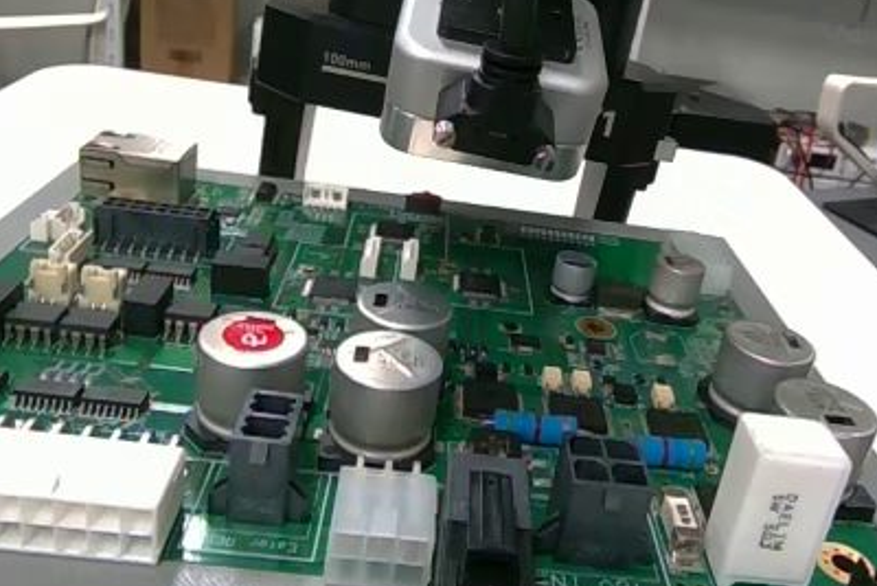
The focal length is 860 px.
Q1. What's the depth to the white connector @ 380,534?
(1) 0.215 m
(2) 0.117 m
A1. (2)

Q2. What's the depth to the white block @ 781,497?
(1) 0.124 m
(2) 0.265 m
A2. (1)

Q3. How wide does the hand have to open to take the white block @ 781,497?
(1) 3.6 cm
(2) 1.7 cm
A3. (2)

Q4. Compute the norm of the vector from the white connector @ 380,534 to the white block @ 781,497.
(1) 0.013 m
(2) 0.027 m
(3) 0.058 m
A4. (3)

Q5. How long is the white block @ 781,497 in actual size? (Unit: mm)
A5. 26 mm

